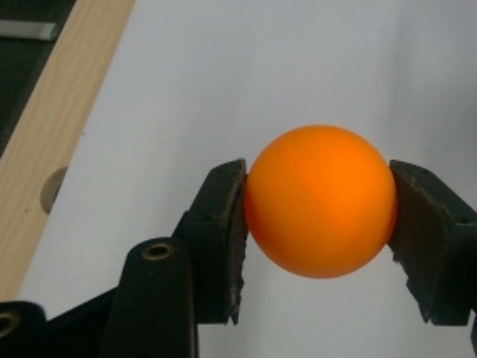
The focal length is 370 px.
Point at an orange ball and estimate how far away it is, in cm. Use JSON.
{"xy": [321, 190], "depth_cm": 7.5}
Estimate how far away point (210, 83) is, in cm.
33.3
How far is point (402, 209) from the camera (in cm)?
8.2
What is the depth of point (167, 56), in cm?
35.0
